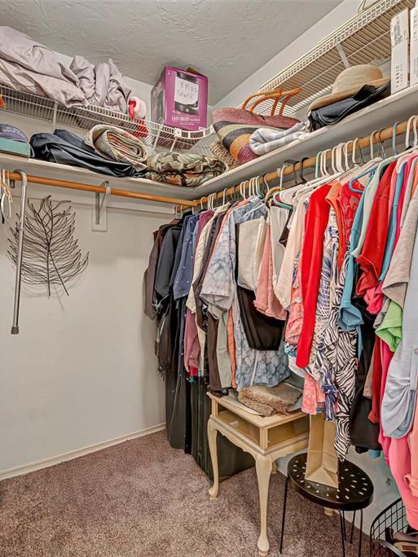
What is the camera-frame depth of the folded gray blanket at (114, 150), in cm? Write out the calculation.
Edge pixels: (88, 132), (148, 157)
Actual size across the line of sight ~ 36.5 cm
Apparent size = sqrt((148 - 88)**2 + (157 - 132)**2) = 65 px
Focal length ~ 300 px
Depth = focal length * actual size / apparent size = 300 * 36.5 / 65 = 168.5 cm
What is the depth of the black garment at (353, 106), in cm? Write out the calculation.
Edge pixels: (309, 123), (390, 85)
Actual size across the line of sight ~ 30.5 cm
Apparent size = sqrt((390 - 309)**2 + (123 - 85)**2) = 89 px
Depth = focal length * actual size / apparent size = 300 * 30.5 / 89 = 102.8 cm
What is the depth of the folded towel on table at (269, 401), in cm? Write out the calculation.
Edge pixels: (238, 401), (301, 395)
Actual size across the line of sight ~ 28.3 cm
Apparent size = sqrt((301 - 238)**2 + (401 - 395)**2) = 63 px
Depth = focal length * actual size / apparent size = 300 * 28.3 / 63 = 134.8 cm
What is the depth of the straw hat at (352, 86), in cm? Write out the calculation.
Edge pixels: (309, 107), (388, 78)
Actual size across the line of sight ~ 30.7 cm
Apparent size = sqrt((388 - 309)**2 + (107 - 78)**2) = 84 px
Depth = focal length * actual size / apparent size = 300 * 30.7 / 84 = 109.6 cm
